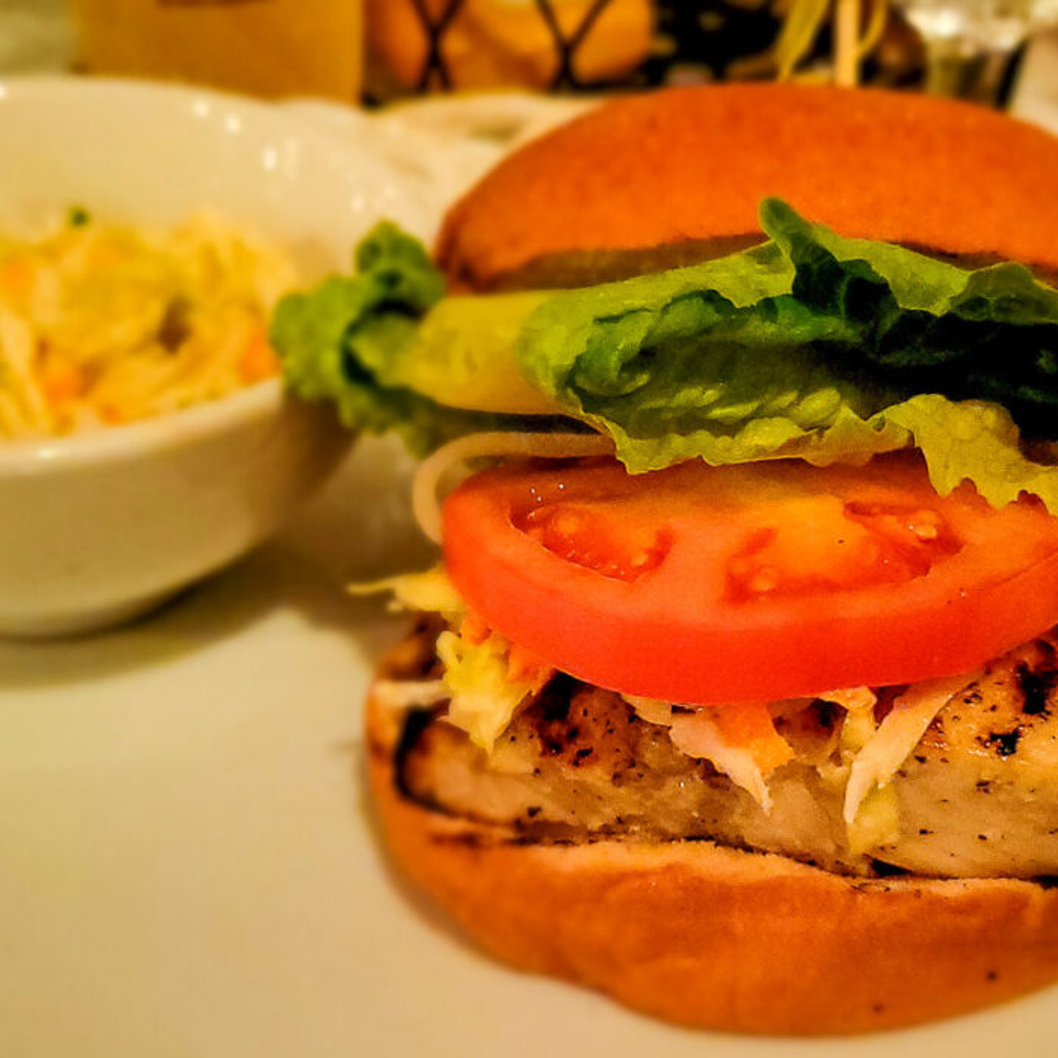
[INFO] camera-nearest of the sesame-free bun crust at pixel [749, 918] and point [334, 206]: The sesame-free bun crust at pixel [749, 918].
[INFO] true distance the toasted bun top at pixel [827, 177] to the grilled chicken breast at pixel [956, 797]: 0.09 m.
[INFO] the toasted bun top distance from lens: 0.26 m.
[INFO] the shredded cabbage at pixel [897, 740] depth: 0.24 m.
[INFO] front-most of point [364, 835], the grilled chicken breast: The grilled chicken breast.
